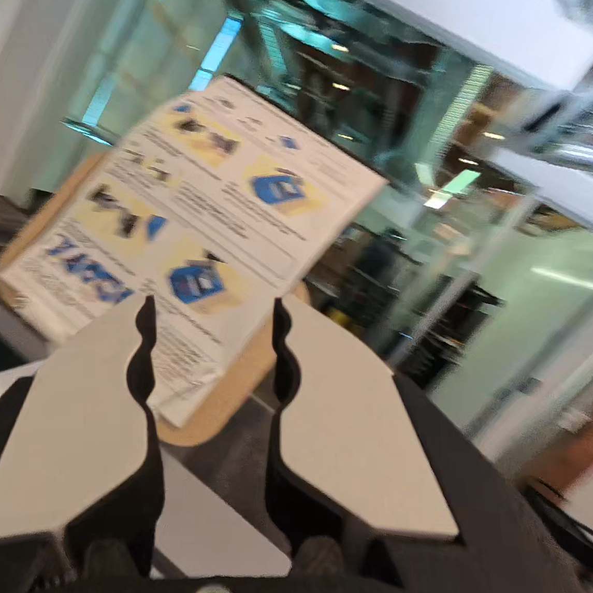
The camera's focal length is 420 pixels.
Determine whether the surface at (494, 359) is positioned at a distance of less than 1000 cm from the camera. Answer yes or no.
Yes
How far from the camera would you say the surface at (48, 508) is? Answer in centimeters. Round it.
6
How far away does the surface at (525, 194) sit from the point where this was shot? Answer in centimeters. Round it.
415
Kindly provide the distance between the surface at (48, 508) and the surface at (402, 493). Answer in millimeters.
57
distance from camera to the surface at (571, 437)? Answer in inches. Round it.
105
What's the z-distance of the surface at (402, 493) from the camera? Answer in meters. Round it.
0.07
